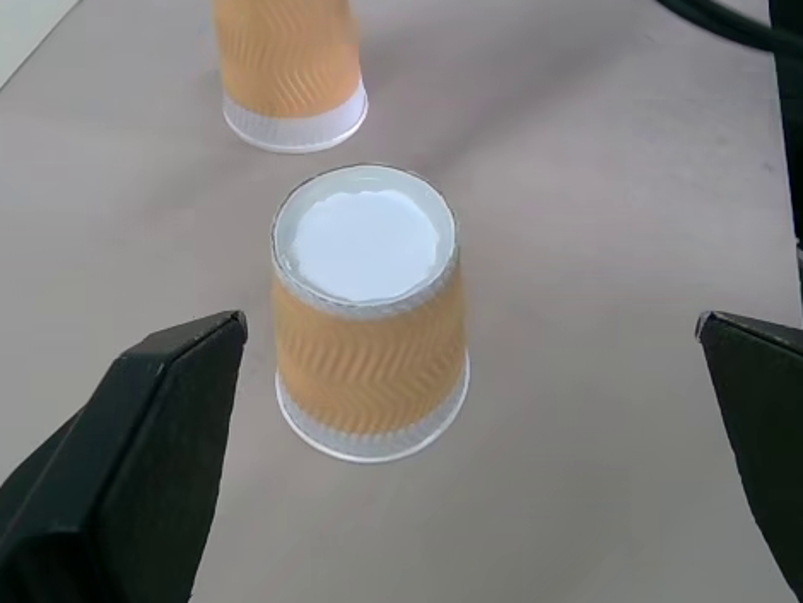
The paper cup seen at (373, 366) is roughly 6 centimeters across.
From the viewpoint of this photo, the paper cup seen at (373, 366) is 19 centimeters away.
